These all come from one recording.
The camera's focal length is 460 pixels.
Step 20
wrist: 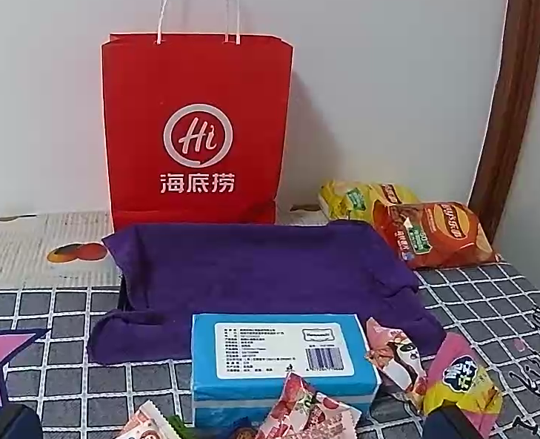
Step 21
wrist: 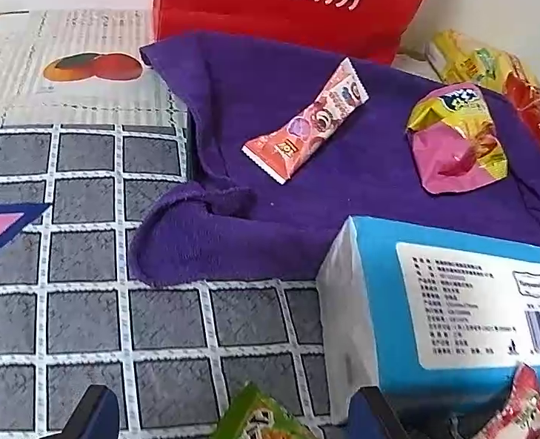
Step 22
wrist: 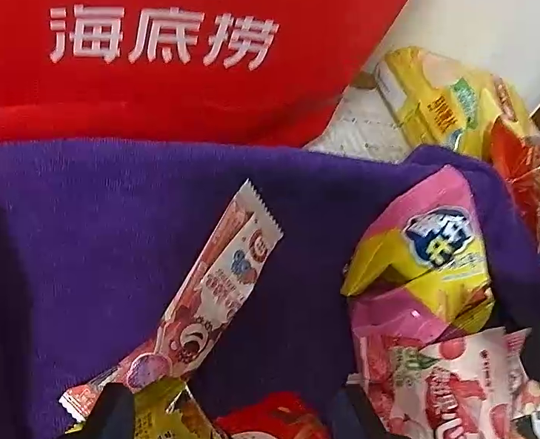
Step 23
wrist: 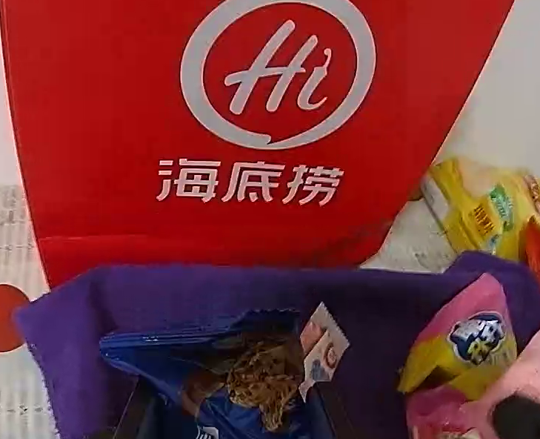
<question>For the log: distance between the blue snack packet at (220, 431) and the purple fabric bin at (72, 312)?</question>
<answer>Around 14.1 centimetres.</answer>
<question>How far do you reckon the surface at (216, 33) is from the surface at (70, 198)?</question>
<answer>Around 10.8 centimetres.</answer>
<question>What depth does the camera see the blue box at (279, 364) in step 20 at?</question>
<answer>Around 35.7 centimetres.</answer>
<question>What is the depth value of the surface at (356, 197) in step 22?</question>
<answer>Around 25.4 centimetres.</answer>
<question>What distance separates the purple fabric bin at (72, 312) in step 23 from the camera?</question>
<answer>Around 20.9 centimetres.</answer>
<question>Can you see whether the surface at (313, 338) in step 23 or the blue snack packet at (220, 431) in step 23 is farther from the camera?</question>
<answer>The surface at (313, 338) in step 23.</answer>
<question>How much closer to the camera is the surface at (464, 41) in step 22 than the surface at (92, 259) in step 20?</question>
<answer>14.5 centimetres.</answer>
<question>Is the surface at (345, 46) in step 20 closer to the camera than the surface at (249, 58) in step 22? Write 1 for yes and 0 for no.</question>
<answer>0</answer>
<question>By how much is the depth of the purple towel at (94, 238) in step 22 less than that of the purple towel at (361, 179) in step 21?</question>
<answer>12.7 centimetres.</answer>
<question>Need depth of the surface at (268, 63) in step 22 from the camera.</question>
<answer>Around 20.4 centimetres.</answer>
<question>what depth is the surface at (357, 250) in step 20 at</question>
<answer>Around 60.3 centimetres.</answer>
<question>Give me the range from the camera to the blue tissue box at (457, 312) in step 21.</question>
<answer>Around 19.7 centimetres.</answer>
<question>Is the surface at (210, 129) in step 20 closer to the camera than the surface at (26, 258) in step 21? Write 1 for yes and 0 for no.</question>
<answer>0</answer>
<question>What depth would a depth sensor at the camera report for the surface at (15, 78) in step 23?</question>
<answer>Around 15.4 centimetres.</answer>
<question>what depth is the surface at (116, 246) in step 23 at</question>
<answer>Around 23.9 centimetres.</answer>
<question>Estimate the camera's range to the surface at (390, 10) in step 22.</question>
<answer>Around 19.8 centimetres.</answer>
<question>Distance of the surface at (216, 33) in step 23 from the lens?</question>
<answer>Around 16.5 centimetres.</answer>
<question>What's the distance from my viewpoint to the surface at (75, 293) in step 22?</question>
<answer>Around 18.6 centimetres.</answer>
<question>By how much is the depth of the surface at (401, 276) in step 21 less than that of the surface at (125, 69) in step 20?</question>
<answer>28.5 centimetres.</answer>
